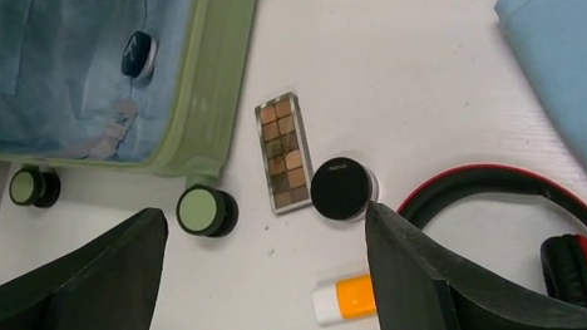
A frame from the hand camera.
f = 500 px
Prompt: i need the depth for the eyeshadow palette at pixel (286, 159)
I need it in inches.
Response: 21.3 in

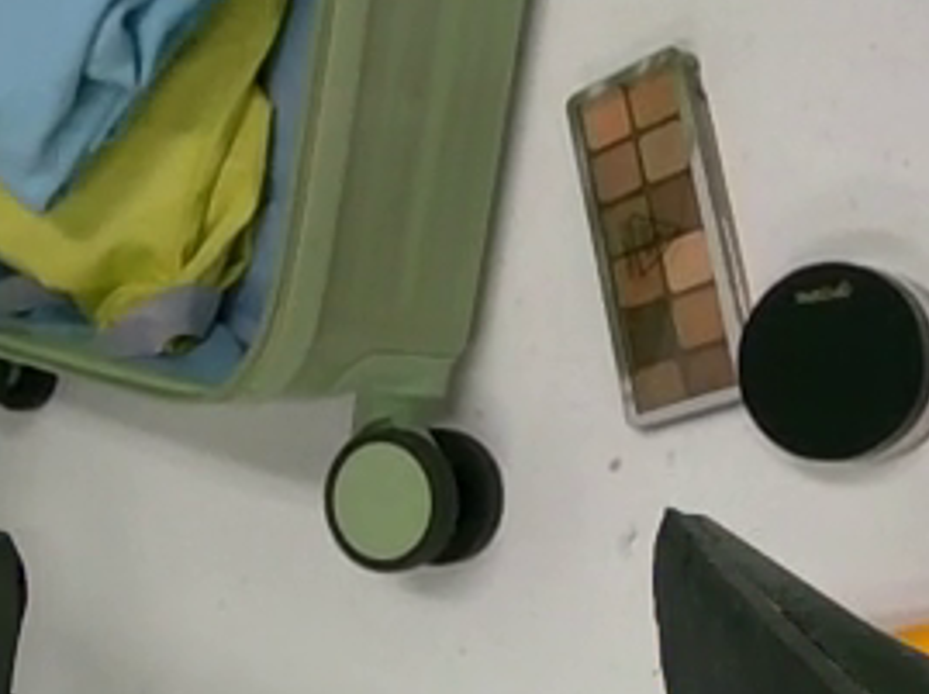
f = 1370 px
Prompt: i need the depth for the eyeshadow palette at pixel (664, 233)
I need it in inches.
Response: 19.2 in

